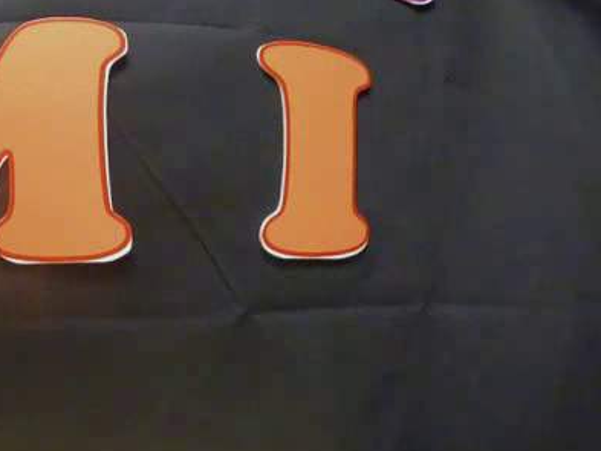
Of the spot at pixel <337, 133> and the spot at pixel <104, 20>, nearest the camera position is the spot at pixel <104, 20>.
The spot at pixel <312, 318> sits 0.602m from the camera.
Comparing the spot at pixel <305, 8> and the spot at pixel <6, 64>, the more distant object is the spot at pixel <305, 8>.
